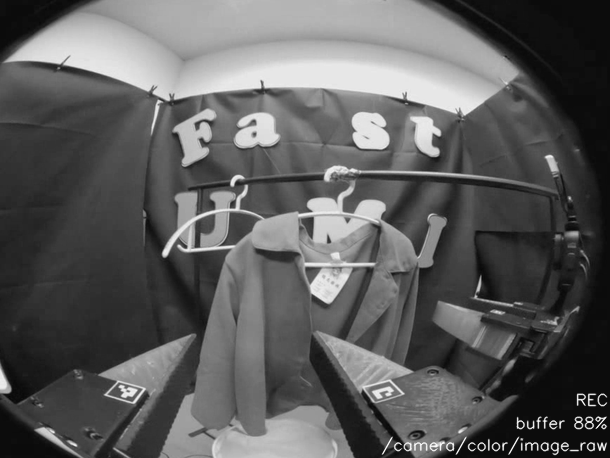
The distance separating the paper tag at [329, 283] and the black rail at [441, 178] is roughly 26.2 centimetres.
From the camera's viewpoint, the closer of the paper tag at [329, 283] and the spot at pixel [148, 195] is the paper tag at [329, 283].
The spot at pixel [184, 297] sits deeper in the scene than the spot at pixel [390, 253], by 54.4 centimetres.
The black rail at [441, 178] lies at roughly 28.5 centimetres from the camera.
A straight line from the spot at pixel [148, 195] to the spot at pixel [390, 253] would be 104.1 centimetres long.
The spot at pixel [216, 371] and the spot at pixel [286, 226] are 31.0 centimetres apart.
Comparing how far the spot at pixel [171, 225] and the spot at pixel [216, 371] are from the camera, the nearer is the spot at pixel [216, 371].
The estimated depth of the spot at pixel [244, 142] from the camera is 92.0 centimetres.
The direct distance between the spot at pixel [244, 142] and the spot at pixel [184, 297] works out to 88.3 centimetres.
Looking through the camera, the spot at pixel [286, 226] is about 32.2 centimetres away.
